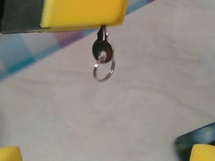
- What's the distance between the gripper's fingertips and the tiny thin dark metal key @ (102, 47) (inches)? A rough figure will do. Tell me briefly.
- 2 inches, roughly.
